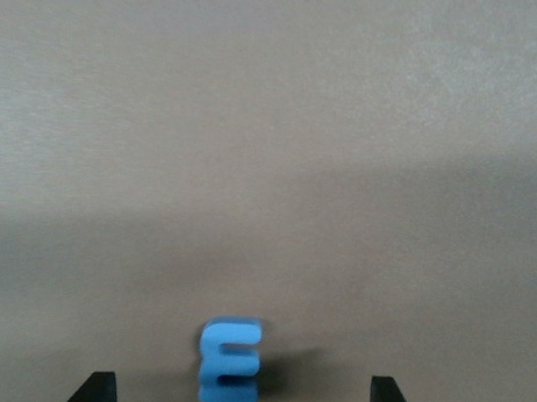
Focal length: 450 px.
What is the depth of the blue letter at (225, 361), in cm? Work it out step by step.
True size ≈ 2.3 cm
Endpoints: (203, 361), (260, 363)
Apparent size = sqrt((260 - 203)^2 + (363 - 361)^2) = 57 px
Depth = focal length * true size / apparent size = 450 * 2.3 / 57 = 18.2 cm
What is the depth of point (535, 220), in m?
0.18
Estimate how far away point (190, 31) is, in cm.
16.6
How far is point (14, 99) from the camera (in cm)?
16.9
